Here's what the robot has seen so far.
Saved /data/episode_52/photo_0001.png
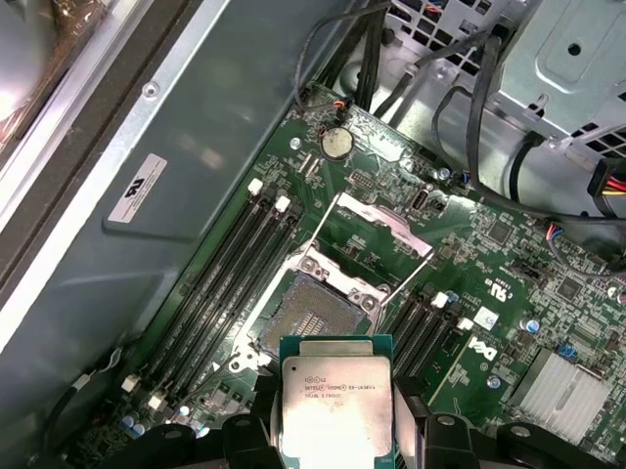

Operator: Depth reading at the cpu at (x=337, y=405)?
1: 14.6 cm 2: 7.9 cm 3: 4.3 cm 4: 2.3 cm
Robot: 1
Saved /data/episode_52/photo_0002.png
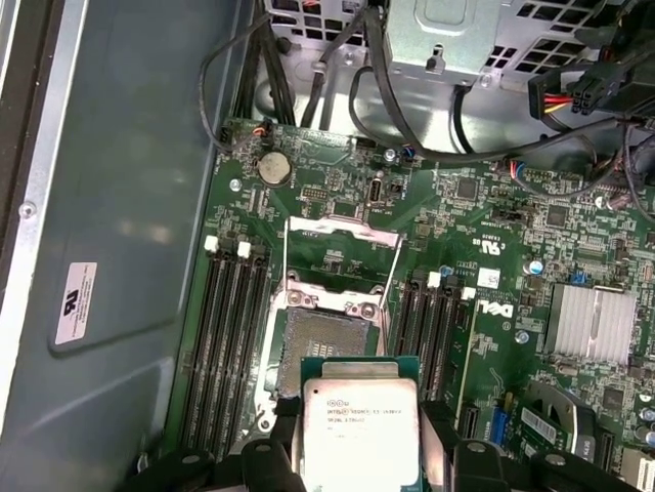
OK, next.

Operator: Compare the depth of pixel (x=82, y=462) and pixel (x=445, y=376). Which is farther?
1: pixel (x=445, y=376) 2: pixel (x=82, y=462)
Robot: 1
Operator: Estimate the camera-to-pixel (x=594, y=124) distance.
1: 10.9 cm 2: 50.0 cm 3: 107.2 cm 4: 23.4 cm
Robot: 4
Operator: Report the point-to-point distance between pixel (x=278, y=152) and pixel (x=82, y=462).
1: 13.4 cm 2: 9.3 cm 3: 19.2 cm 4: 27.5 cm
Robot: 3
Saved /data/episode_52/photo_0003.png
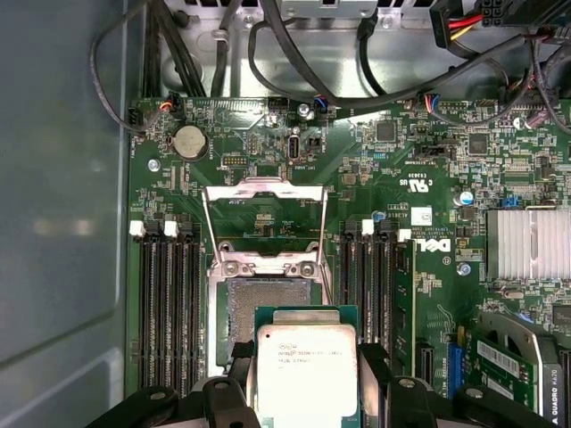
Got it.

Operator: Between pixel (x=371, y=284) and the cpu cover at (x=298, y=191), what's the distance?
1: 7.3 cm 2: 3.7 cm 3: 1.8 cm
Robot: 1
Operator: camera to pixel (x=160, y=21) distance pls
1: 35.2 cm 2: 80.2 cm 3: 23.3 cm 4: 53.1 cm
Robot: 3
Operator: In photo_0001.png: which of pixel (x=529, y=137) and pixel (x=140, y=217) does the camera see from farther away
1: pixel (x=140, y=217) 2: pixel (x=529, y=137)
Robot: 2
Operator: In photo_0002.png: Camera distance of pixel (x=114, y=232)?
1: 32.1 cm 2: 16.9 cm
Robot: 2
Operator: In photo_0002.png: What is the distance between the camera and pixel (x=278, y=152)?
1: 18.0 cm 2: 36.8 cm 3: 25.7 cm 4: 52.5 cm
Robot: 3
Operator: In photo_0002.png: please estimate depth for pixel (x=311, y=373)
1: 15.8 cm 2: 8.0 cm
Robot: 1
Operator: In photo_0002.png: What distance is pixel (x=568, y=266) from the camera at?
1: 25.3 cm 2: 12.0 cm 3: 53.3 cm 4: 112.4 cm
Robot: 1
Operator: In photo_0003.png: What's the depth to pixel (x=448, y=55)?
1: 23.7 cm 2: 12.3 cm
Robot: 1
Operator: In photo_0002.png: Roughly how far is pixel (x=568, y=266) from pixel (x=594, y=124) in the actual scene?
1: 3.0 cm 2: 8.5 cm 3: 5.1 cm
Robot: 2
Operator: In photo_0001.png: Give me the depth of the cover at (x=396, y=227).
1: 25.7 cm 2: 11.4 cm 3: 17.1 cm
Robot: 1
